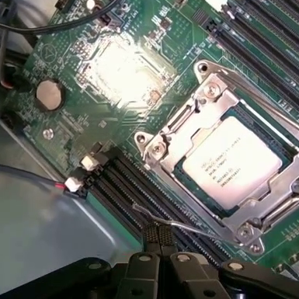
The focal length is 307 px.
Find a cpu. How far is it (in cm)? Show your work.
Location: (231, 161)
Endpoints: (204, 191), (258, 137)
Span in pixels = sqrt((258 - 204)^2 + (191 - 137)^2) = 76 px
Actual span ≈ 4.2 cm
Depth = focal length * actual span / span in pixels = 307 * 4.2 / 76 = 17.0 cm
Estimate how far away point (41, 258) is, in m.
0.161
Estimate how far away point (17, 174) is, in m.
0.194
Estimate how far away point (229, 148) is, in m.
0.164
